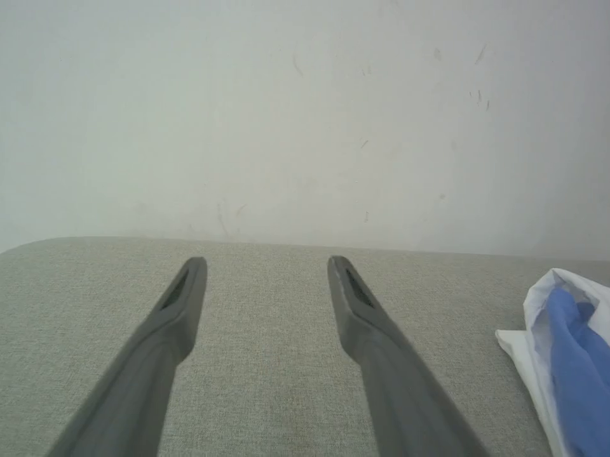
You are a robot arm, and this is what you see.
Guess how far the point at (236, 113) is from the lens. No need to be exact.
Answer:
474 mm.
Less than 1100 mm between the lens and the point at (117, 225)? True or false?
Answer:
True.
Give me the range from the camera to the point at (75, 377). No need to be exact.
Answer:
211 mm.
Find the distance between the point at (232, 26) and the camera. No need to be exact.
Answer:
415 mm.
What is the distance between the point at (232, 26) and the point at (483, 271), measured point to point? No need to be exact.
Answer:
455 mm.
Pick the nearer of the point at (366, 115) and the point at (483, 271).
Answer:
The point at (483, 271).
